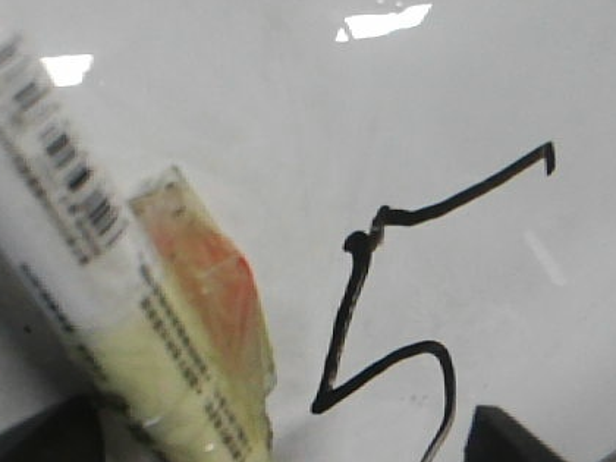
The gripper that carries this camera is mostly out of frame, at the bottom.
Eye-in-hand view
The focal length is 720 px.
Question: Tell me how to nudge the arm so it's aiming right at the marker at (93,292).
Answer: 23 millimetres left, then 36 millimetres up

